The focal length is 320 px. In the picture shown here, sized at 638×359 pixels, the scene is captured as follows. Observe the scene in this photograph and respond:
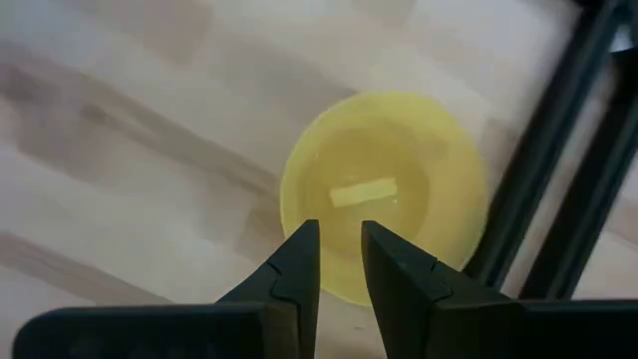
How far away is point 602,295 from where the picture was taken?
0.244m

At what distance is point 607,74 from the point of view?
0.234 m

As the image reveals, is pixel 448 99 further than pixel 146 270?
Yes

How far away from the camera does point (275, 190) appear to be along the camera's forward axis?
216 millimetres

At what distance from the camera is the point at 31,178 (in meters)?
0.189

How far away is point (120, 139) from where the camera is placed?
0.196m

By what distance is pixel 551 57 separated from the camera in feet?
0.802

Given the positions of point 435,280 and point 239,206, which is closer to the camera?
point 435,280

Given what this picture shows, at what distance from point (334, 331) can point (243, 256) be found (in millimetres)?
80

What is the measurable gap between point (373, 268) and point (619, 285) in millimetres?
270

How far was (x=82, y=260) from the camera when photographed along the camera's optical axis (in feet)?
0.639

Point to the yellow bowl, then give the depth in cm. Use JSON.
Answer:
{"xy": [454, 184], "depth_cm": 22.0}

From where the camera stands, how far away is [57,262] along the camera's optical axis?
19.2cm

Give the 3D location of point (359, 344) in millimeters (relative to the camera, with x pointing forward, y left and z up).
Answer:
(225, -28, -114)

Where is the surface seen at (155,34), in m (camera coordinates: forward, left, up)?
(0.199, 0.101, 0.090)

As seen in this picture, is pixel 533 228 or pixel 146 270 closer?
pixel 146 270

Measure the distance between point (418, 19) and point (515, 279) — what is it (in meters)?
0.197

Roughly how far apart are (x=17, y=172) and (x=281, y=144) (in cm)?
15.4
